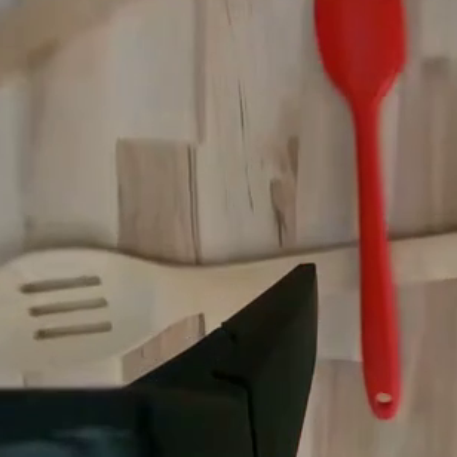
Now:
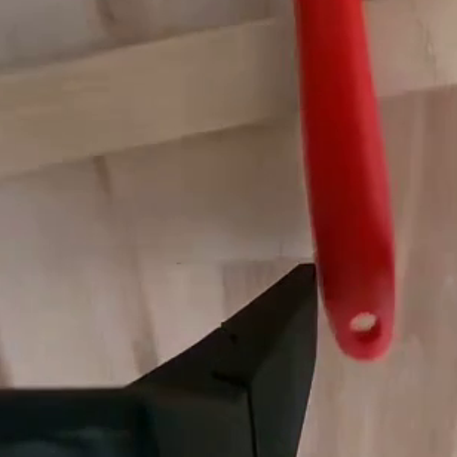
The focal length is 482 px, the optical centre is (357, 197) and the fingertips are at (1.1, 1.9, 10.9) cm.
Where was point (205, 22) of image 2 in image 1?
[321, 244]
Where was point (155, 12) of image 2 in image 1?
[300, 241]
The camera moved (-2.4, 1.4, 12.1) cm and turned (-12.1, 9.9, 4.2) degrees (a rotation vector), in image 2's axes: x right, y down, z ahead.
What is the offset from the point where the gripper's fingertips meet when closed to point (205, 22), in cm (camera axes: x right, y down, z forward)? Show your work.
Match in image 1: (321, 244)
Lens distortion: small
With the camera's turn undone = (321, 244) rotated by (12.1, -9.9, -4.2) degrees = (235, 147)
Disparity in y = 147 − 22 = 125 px
Pixels from centre = 147 − 197 = -50 px
Depth = (focal length × move down − pixels from centre × move ahead) ÷ disparity = (482 × 1.4 − (-50) × 12.1) ÷ 125 = (674.8 − (-605)) ÷ 125 = 1279.8 ÷ 125 = 10.2 cm
Right of the camera = (x − centre x) × depth ÷ focal length = (205 − 357) × 10.2 ÷ 482 = -3.2 cm
Down from the camera = (y − centre y) × depth ÷ focal length = (22 − 197) × 10.2 ÷ 482 = -3.7 cm
From the fingertips = (right, down, depth) − fingertips = (-3.2, -3.7, 10.2) − (1.1, 1.9, 10.9) = (-4.3, -5.6, -0.7) cm
If I closed now, would that point be between the fingertips? no
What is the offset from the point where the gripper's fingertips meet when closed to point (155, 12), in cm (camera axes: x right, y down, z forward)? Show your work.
Match in image 1: (300, 241)
Lens distortion: small
With the camera's turn undone = (300, 241) rotated by (12.1, -9.9, -4.2) degrees = (212, 146)
Disparity in y = 146 − 12 = 134 px
Pixels from centre = 146 − 197 = -51 px
Depth = (focal length × move down − pixels from centre × move ahead) ÷ disparity = (482 × 1.4 − (-51) × 12.1) ÷ 134 = (674.8 − (-617.1)) ÷ 134 = 1291.9 ÷ 134 = 9.6 cm
Right of the camera = (x − centre x) × depth ÷ focal length = (155 − 357) × 9.6 ÷ 482 = -4.0 cm
Down from the camera = (y − centre y) × depth ÷ focal length = (12 − 197) × 9.6 ÷ 482 = -3.7 cm
From the fingertips = (right, down, depth) − fingertips = (-4.0, -3.7, 9.6) − (1.1, 1.9, 10.9) = (-5.1, -5.6, -1.3) cm
If I closed now, would that point be between the fingertips? no
